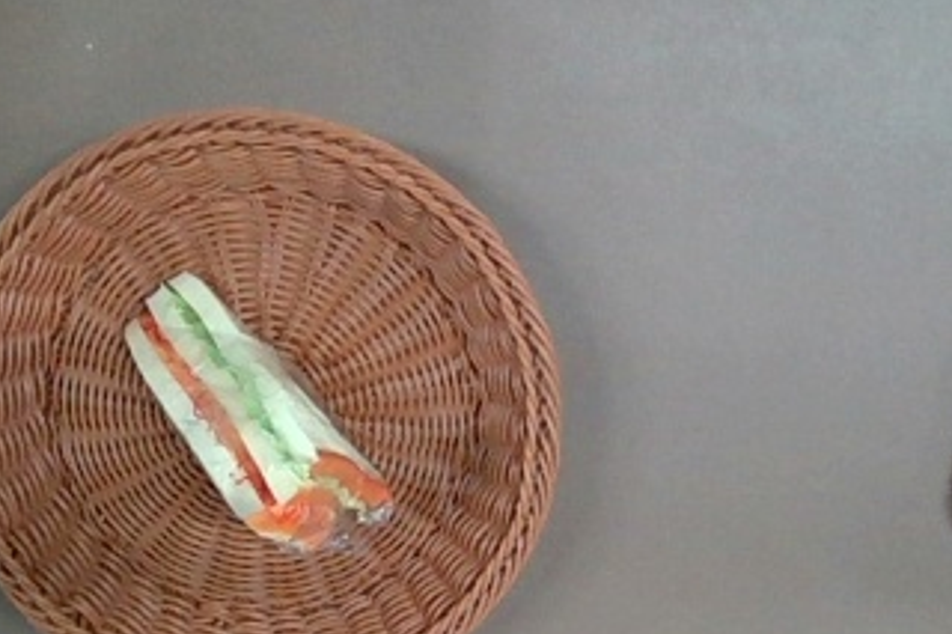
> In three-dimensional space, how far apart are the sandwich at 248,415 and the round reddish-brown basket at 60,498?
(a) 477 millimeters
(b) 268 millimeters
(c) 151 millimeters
c
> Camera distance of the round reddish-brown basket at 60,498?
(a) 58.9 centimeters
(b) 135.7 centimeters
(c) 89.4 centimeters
a
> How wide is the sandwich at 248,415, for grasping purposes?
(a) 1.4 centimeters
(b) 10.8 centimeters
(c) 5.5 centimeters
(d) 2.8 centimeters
c
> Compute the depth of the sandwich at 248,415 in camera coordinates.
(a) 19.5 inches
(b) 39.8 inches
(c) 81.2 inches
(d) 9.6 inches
a
